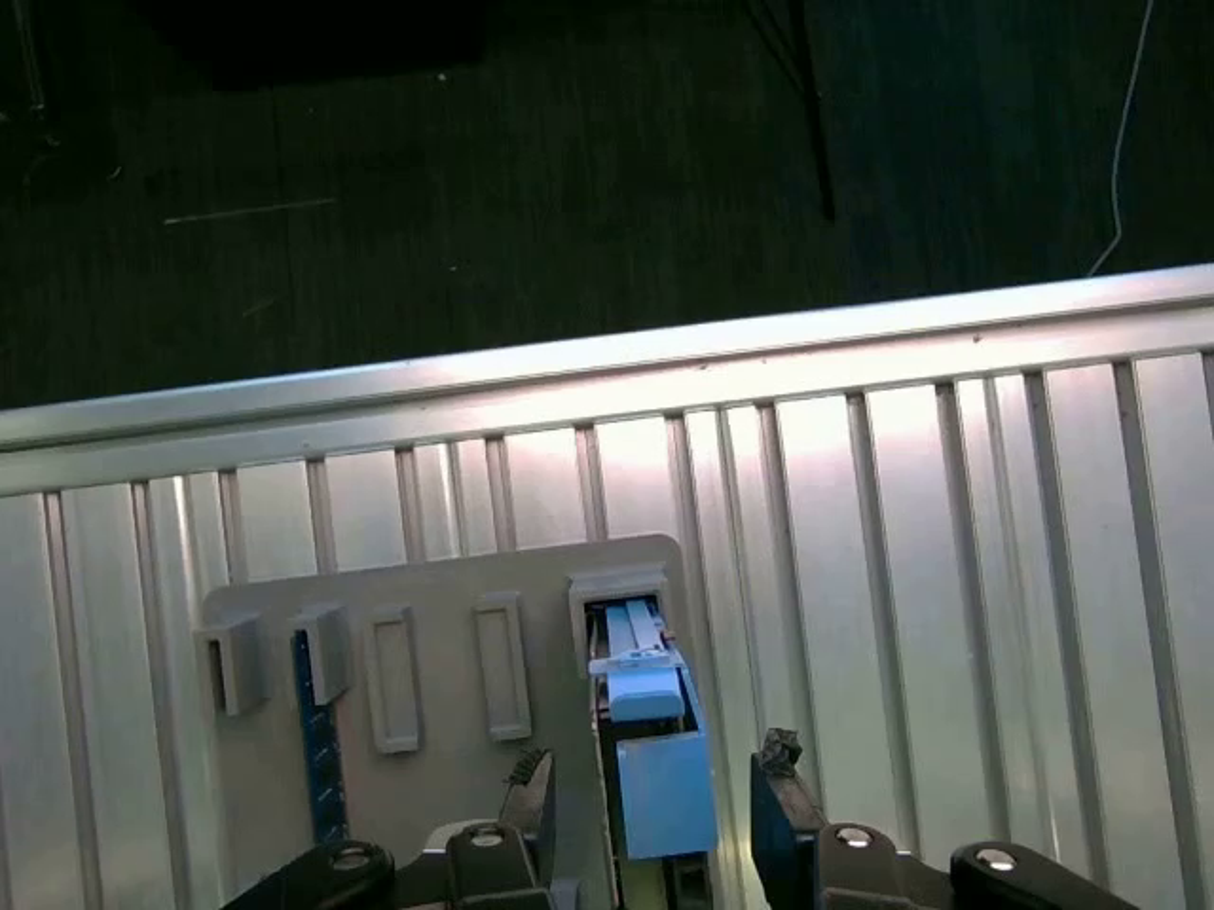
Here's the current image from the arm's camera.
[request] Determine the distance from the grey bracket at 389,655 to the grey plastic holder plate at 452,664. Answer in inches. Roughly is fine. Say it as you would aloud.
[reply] one inch
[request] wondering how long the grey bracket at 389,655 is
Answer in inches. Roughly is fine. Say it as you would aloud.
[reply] two inches
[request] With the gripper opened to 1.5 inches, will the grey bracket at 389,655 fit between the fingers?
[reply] yes
